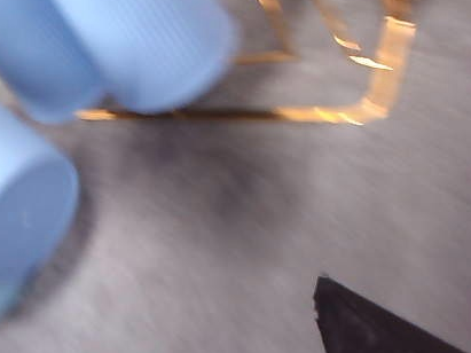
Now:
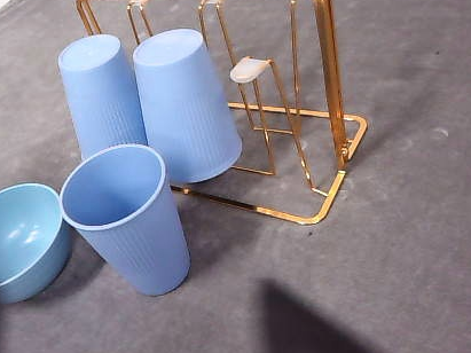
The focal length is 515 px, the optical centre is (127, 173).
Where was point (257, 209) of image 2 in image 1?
[278, 115]
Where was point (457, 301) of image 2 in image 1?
out of view
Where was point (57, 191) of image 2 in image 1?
hidden
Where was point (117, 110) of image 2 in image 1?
[35, 28]
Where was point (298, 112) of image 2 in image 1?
out of view
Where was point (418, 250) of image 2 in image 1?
out of view
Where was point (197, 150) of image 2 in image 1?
[164, 56]
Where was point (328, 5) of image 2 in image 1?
out of view
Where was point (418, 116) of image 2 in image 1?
out of view
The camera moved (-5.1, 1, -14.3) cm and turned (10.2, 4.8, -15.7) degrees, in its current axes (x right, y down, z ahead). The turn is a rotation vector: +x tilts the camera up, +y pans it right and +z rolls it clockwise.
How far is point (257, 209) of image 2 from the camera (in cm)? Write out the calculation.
Same point in image 1: (278, 115)
Lens distortion: small
With the camera's turn undone = (278, 115) rotated by (-10.2, -4.8, 15.7) degrees = (230, 243)
Shift in y = 243 - 209 = 34 px
Pixels from centre = 243 - 173 = 70 px
Depth = (focal length * move down - pixels from centre * move ahead) / shift = (515 * 1 - 70 * (-14.3)) / 34 = (515 - (-1001)) / 34 = 1516 / 34 = 44.6 cm
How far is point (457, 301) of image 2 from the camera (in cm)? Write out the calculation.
Same point in image 1: out of view, so can't triangulate
Depth: about 33.4 cm
